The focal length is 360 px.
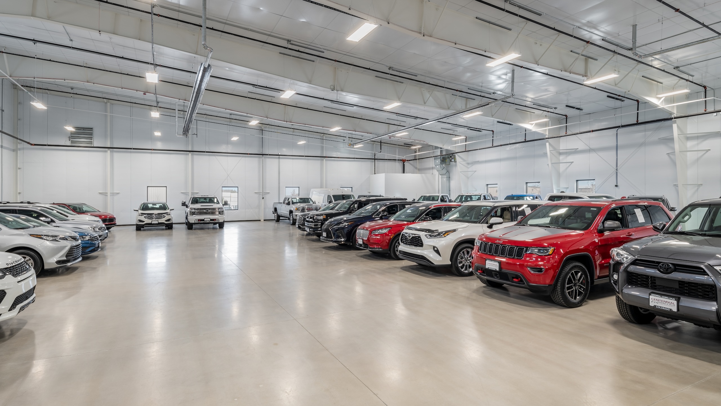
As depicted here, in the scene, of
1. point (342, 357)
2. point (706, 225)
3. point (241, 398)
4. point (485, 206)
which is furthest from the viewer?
point (485, 206)

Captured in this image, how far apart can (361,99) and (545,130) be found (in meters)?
11.0

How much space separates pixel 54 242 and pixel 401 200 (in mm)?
9432

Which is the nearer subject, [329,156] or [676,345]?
[676,345]

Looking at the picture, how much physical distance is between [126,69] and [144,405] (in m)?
15.4

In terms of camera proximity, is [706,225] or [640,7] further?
[640,7]

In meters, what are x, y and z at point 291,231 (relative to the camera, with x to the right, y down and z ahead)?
(-3.34, 1.38, 17.31)

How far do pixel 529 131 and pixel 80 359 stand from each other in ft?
76.1

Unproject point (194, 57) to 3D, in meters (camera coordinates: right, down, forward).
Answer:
(-5.59, -4.87, 12.05)

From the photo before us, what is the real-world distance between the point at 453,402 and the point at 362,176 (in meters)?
27.1

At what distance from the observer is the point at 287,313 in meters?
5.07

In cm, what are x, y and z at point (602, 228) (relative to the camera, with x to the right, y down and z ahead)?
(376, 39, 556)

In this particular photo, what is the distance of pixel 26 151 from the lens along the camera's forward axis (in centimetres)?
1939

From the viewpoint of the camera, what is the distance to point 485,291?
623 cm

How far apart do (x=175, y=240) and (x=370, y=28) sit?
35.3ft

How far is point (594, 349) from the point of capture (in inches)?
151

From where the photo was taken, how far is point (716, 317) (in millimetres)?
3391

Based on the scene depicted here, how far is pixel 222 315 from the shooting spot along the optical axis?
504 centimetres

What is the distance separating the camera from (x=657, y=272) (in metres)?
3.84

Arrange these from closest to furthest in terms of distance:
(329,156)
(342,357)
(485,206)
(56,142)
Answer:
1. (342,357)
2. (485,206)
3. (56,142)
4. (329,156)

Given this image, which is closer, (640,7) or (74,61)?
(640,7)

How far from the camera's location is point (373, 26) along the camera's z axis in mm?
7941

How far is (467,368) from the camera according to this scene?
3375mm
